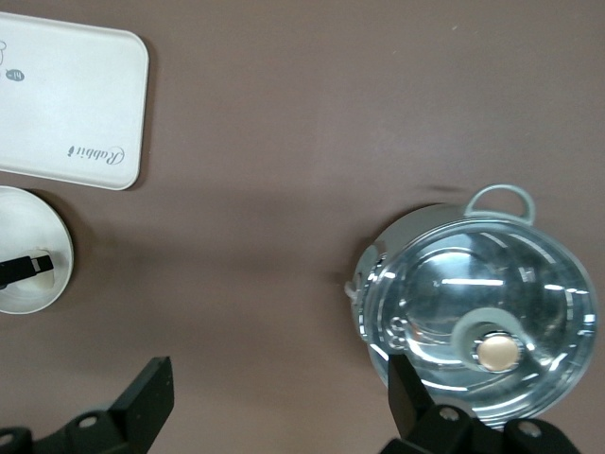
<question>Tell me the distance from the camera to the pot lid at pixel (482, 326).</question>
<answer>0.350 m</answer>
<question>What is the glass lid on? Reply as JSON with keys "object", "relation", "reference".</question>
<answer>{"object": "glass lid", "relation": "on", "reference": "pot"}</answer>
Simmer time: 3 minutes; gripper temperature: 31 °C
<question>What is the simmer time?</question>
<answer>The simmer time is 3 minutes.</answer>
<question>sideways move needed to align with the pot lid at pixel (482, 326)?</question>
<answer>Right 0.184 m</answer>
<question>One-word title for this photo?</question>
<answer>Kitchenware</answer>
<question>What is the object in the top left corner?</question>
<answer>A white rectangular board or tray</answer>
